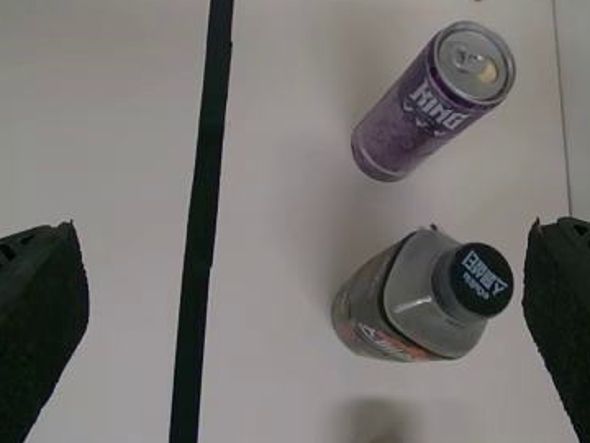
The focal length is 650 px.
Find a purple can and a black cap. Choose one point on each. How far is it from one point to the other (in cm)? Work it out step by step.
Purple can: at (461, 76), depth ≈ 37.8 cm
Black cap: at (479, 276), depth ≈ 32.9 cm
Offset across the image ≈ 11.1 cm
Depth offset = 37.8 - 32.9 = 4.9 cm
Distance = √(offset across the image² + depth offset²) = √(11.1² + 4.9²) = 12.1 cm
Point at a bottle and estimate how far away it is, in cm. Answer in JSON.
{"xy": [418, 304], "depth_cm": 35.0}
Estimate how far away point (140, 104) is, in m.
0.467
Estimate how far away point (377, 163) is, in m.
0.485
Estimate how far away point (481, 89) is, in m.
0.381
